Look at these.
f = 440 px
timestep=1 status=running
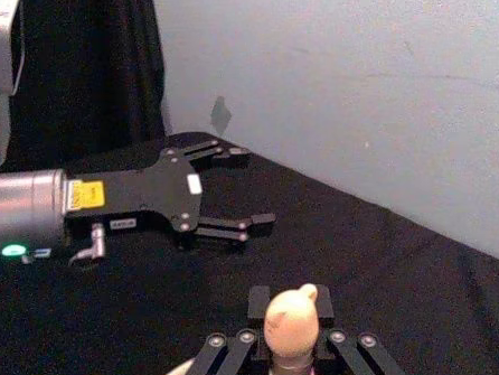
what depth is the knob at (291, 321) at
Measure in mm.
130 millimeters
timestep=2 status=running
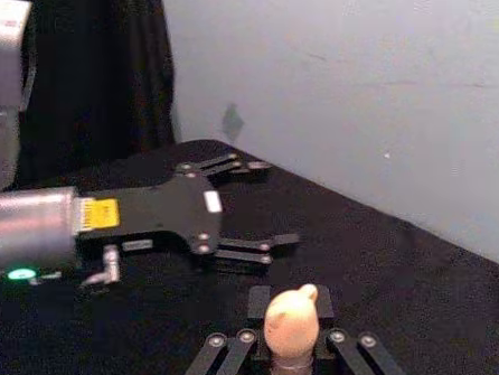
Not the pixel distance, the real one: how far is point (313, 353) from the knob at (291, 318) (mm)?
17 millimeters
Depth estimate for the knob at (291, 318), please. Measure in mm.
130 millimeters
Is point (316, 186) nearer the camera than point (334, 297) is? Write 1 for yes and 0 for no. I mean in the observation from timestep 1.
0
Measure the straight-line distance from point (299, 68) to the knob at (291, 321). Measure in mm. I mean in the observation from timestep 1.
526 millimeters
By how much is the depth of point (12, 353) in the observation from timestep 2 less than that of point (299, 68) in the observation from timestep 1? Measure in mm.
223 millimeters
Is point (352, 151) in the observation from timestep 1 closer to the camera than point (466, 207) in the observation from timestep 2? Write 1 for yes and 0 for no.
0
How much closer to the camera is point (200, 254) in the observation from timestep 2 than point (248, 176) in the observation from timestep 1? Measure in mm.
379 millimeters
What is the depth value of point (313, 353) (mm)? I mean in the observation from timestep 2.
138 millimeters
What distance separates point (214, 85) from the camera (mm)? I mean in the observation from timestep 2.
806 millimeters
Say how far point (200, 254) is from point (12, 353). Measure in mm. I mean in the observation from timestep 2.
214 millimeters
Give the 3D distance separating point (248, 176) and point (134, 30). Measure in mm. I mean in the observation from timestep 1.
432 millimeters
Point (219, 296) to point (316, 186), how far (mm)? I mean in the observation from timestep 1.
254 millimeters
